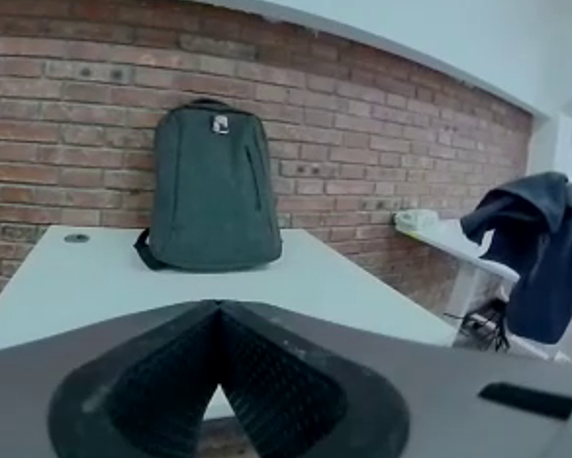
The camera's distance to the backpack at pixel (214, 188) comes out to 0.600 meters.
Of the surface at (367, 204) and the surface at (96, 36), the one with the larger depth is the surface at (367, 204).
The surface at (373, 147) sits 1.093 meters from the camera.
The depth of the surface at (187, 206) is 0.571 meters.
